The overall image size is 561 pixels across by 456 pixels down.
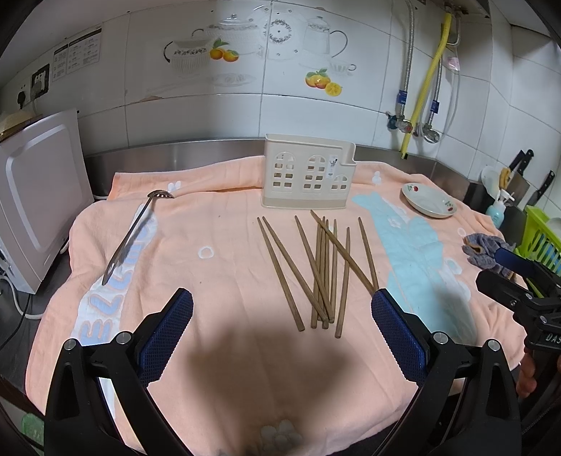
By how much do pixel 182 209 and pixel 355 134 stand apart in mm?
478

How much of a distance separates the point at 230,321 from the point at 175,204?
0.923 feet

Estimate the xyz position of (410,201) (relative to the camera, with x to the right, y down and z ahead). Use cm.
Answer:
(34.8, -7.2, 51.8)

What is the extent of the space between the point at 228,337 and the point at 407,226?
0.444 m

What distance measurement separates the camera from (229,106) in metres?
0.441

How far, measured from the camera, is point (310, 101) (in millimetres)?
474

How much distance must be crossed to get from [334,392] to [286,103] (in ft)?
1.792

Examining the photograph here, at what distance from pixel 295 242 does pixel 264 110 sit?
1.041 ft

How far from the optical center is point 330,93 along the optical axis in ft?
1.537

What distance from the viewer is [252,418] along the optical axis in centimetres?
15.0

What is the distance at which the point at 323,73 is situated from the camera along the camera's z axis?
1.422 ft

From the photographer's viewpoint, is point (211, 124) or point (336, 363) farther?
point (211, 124)

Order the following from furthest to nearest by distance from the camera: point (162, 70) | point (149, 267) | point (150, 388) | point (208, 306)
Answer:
1. point (162, 70)
2. point (149, 267)
3. point (208, 306)
4. point (150, 388)

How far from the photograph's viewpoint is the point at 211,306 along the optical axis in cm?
25.3

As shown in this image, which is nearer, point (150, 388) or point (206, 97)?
point (150, 388)

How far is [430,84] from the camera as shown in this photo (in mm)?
443

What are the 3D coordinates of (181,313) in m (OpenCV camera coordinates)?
(-0.047, 0.040, 0.092)

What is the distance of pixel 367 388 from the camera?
179 millimetres

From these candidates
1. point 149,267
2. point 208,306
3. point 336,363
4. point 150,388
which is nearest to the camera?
point 150,388

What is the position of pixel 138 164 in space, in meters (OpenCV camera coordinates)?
(-0.338, -0.151, 0.433)

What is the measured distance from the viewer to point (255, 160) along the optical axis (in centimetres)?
49.4

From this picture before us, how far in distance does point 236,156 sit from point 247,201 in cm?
11.4

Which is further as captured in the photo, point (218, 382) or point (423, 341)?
point (218, 382)
